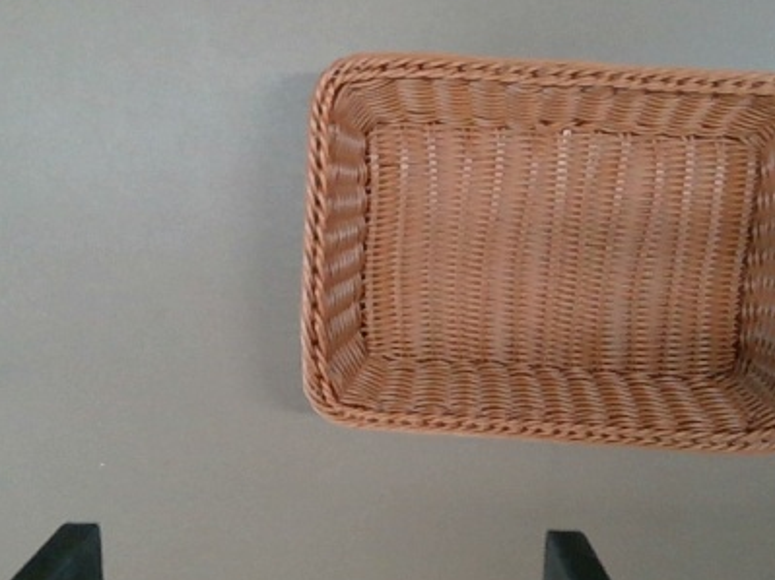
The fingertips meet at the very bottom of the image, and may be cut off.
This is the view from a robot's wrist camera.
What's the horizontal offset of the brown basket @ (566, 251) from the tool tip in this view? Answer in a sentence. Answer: The left-right offset of the brown basket @ (566, 251) with respect to the end effector is 5.9 inches right.
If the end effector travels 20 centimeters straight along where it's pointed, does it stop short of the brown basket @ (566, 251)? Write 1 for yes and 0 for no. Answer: 1
